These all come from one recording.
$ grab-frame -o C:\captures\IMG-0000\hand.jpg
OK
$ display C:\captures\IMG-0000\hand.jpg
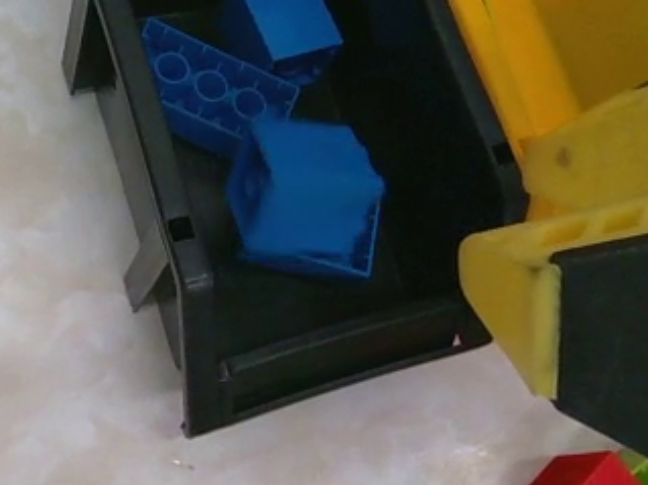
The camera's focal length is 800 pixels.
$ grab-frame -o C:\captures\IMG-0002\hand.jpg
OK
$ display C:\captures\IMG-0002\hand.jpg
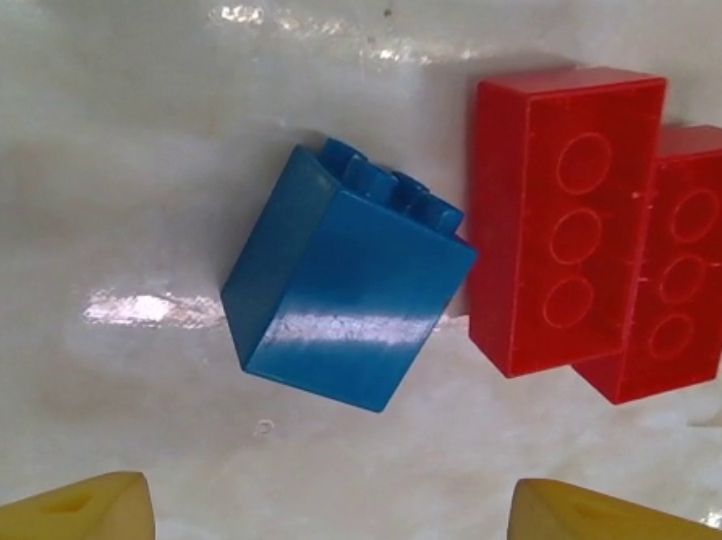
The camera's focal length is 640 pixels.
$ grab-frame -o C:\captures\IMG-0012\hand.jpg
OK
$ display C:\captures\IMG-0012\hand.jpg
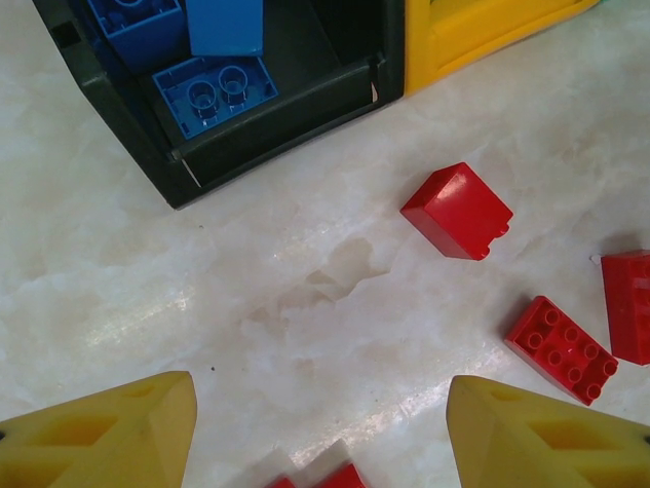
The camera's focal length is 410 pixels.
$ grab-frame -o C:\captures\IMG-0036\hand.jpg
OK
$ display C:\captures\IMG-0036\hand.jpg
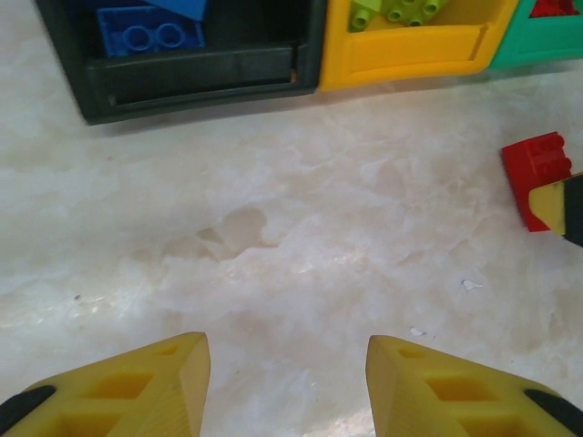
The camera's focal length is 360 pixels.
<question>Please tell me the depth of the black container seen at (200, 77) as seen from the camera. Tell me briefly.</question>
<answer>6.8 inches from the camera.</answer>
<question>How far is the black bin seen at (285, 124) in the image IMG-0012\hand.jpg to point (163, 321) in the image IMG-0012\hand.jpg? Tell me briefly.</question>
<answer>Close to 4.6 inches.</answer>
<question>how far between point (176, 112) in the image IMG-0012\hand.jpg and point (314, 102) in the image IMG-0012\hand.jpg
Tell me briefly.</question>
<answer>Roughly 2.5 inches.</answer>
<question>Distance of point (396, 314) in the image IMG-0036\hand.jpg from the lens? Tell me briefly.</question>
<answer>Approximately 8.8 inches.</answer>
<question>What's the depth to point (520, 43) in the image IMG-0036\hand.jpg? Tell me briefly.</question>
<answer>Roughly 8.8 inches.</answer>
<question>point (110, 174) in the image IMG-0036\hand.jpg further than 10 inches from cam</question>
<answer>no</answer>
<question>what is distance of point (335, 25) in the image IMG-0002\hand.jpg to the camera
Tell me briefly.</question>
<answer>Depth: 5.0 inches.</answer>
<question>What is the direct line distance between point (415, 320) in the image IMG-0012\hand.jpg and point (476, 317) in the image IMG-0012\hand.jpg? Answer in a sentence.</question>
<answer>That's roughly 1.5 inches.</answer>
